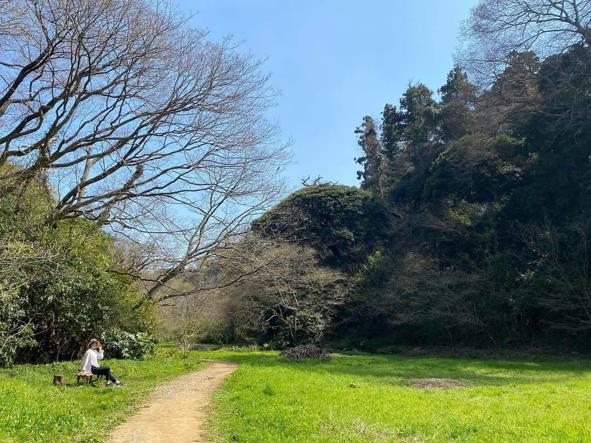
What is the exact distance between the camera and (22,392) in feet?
22.9

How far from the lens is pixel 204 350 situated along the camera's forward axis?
1023 inches

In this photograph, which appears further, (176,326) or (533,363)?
(176,326)

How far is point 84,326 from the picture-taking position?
45.7ft

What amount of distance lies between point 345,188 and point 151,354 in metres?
18.4

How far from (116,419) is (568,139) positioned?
2124 cm

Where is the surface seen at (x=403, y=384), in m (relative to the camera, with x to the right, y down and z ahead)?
(2.60, 3.91, 10.43)

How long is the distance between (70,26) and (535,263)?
19.8 metres

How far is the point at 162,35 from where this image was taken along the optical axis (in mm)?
9977

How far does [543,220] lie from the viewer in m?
20.8

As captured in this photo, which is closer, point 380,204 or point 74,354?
point 74,354

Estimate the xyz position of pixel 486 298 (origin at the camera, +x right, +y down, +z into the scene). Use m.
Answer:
(9.34, 3.76, 21.27)

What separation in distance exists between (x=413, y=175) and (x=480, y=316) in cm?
1471

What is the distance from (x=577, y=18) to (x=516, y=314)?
13458 mm

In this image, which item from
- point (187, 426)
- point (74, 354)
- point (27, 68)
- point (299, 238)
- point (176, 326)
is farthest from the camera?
point (299, 238)

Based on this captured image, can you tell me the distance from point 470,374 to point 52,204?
42.3 ft

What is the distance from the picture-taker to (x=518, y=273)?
20438mm

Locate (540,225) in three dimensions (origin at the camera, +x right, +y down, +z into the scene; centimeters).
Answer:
(1162, 19, 2061)

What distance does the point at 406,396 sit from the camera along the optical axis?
8.22m

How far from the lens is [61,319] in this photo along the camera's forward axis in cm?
1280

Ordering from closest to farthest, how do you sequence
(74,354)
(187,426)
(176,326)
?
(187,426)
(74,354)
(176,326)

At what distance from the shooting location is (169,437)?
226 inches

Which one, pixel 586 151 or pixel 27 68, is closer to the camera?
pixel 27 68
